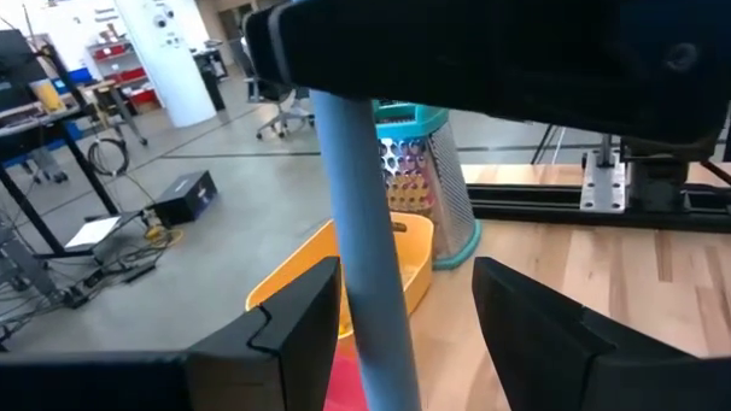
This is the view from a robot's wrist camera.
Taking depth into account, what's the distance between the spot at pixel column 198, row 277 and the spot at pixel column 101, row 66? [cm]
441.1
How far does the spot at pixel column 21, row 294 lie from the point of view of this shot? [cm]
257.4
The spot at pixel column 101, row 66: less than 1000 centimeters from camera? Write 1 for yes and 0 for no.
1
